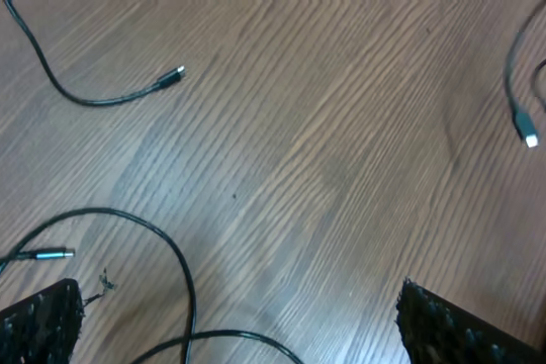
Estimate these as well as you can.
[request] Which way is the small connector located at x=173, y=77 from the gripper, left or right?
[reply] left
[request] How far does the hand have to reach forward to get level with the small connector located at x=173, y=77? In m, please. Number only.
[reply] 0.267
